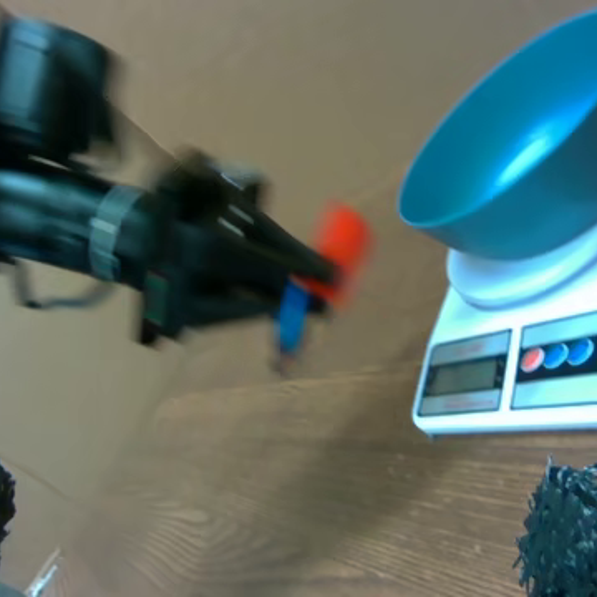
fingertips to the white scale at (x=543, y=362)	25.5 centimetres.
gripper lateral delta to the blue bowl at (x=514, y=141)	Right by 17.3 centimetres.
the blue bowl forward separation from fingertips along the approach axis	33.4 centimetres.
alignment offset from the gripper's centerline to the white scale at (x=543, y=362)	Right by 14.9 centimetres, down by 8.8 centimetres.
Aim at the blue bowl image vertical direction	Up.
